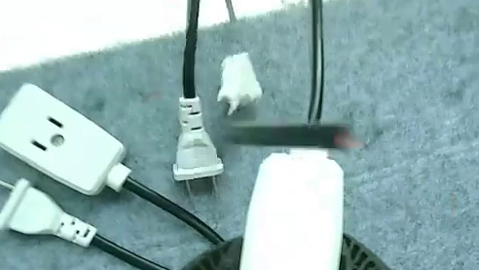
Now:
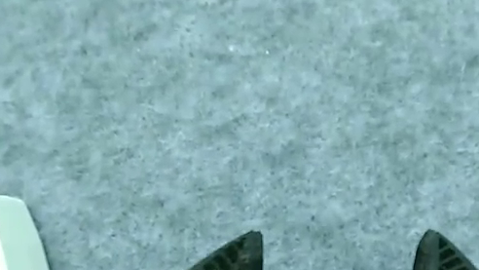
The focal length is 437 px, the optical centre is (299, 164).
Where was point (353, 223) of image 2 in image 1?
out of view
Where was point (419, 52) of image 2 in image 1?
out of view
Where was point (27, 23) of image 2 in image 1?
out of view
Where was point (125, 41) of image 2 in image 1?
out of view
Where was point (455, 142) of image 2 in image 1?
out of view
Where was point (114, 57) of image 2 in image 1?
out of view
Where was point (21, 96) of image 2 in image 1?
out of view
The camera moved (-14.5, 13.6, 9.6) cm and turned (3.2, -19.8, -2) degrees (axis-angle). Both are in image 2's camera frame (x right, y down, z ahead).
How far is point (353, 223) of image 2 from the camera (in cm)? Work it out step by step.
Same point in image 1: out of view, so can't triangulate
Estimated depth ≈ 13.8 cm
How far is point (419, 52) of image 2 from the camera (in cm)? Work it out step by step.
Same point in image 1: out of view, so can't triangulate
Estimated depth ≈ 14.3 cm
